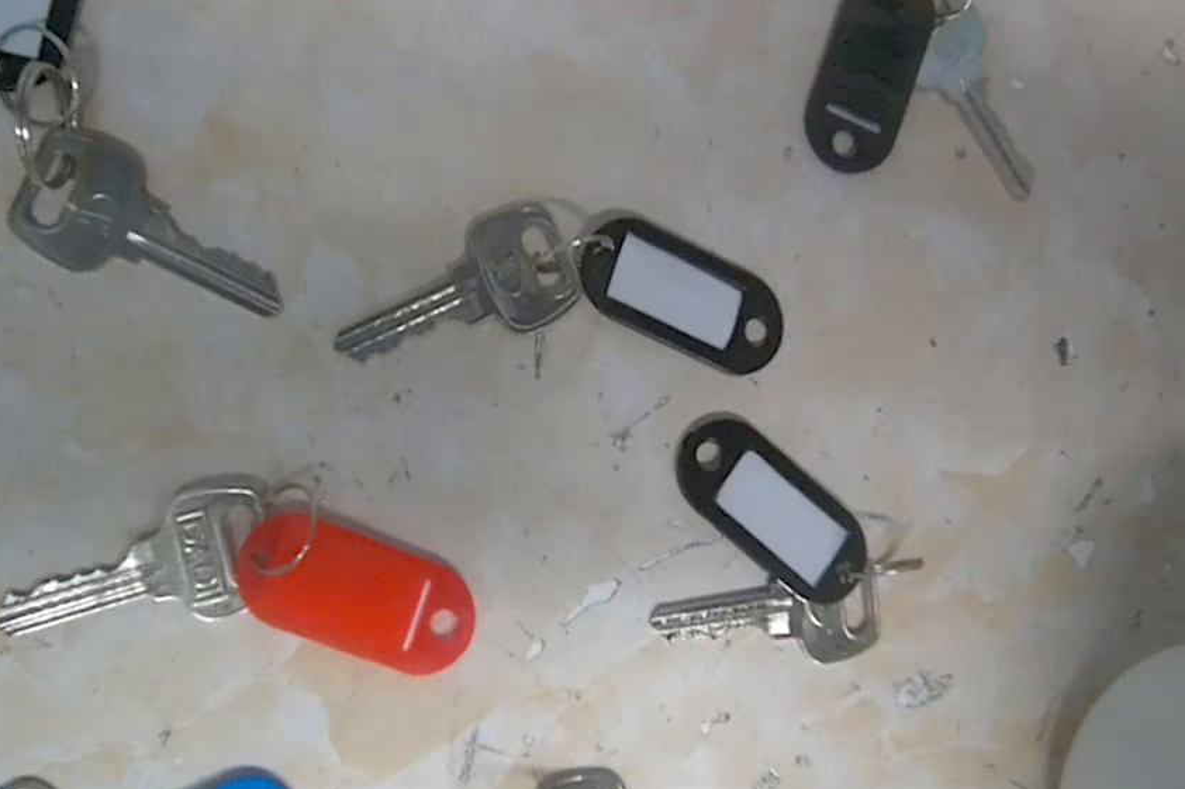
Looking through the camera, the black-tagged key near (659,280) is about 20.8 centimetres away.
The object referred to as the black-tagged key near (659,280) is roughly 5.0 centimetres long.
A gripper closing on the black-tagged key near (659,280) needs an opening of about 2.2 centimetres.
